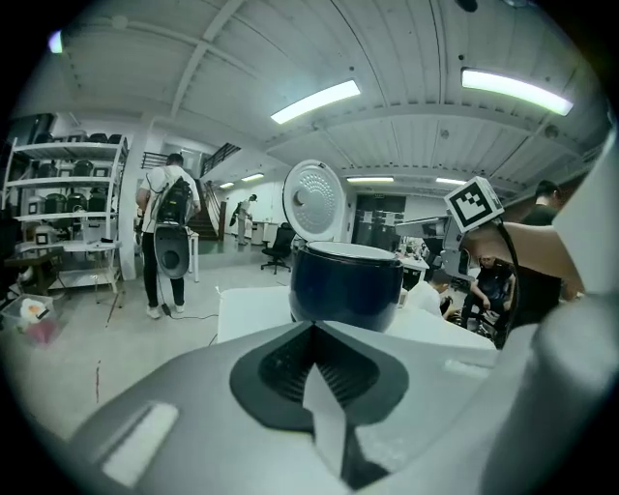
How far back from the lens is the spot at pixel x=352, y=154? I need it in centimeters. The camera is 297.4 centimeters from the spot at pixel x=352, y=154.
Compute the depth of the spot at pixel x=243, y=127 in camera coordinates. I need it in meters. Somewhere near 2.239 meters.
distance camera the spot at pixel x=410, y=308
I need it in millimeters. The camera is 445 millimeters from the spot at pixel x=410, y=308.
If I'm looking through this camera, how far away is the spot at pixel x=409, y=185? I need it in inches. 138.1 inches, roughly.
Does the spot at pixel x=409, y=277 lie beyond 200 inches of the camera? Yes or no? no
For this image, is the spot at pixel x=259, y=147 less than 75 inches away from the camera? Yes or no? no
